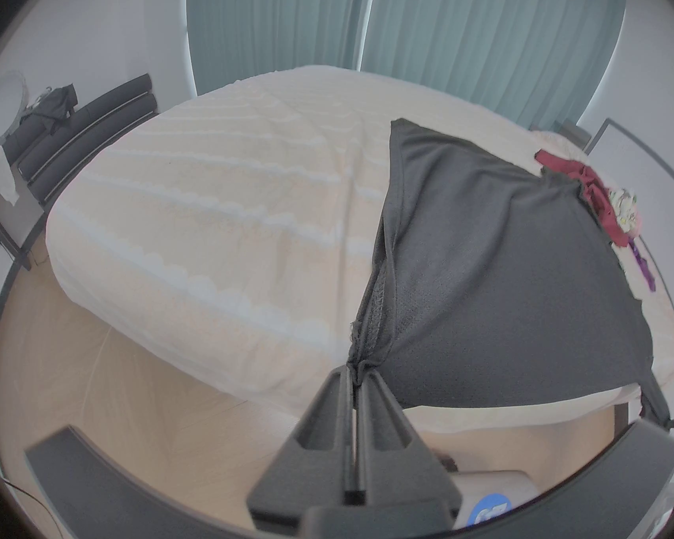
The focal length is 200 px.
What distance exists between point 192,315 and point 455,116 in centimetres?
78.1

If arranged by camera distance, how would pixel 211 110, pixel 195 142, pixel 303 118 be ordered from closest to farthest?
pixel 195 142
pixel 303 118
pixel 211 110

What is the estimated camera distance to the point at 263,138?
0.835 feet

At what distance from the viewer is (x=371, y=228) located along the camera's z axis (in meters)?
0.169

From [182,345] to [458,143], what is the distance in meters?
0.429

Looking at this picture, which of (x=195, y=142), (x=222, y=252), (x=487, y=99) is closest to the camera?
(x=222, y=252)

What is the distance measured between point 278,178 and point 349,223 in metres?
0.097

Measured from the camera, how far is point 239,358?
0.125 meters

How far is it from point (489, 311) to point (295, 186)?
209 mm

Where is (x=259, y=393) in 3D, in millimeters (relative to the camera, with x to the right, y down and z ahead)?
(-62, 97, 143)

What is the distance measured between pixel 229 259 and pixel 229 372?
0.084 metres

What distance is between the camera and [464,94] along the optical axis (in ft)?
3.296

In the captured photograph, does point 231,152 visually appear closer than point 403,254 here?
No

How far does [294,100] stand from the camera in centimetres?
38.0

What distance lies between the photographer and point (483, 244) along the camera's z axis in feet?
0.530

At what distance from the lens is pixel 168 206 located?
17.0 centimetres

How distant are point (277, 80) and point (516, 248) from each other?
84.5 cm

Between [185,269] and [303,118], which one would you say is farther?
[303,118]

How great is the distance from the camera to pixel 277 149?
0.778ft

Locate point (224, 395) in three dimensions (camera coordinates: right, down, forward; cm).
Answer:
(-28.4, 31.4, 43.3)

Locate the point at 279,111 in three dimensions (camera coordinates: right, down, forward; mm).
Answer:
(-111, -289, 316)

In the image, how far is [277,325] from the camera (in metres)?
0.125

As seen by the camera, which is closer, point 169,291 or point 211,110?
point 169,291
